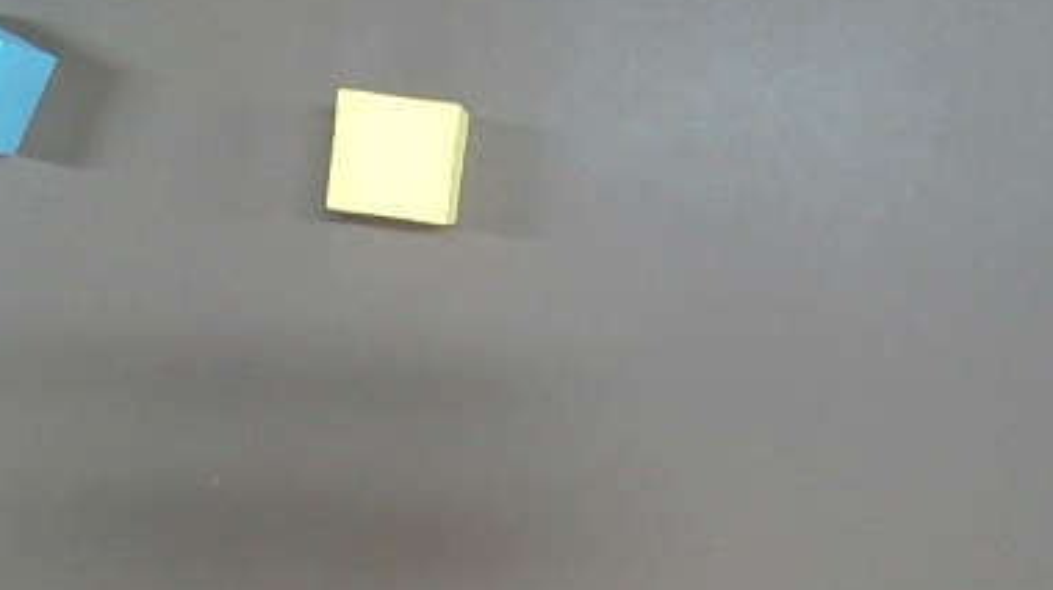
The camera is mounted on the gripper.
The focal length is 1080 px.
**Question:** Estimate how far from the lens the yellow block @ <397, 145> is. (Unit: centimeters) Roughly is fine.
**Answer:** around 54 cm

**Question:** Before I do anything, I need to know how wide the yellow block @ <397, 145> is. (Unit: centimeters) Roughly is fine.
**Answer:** around 7 cm

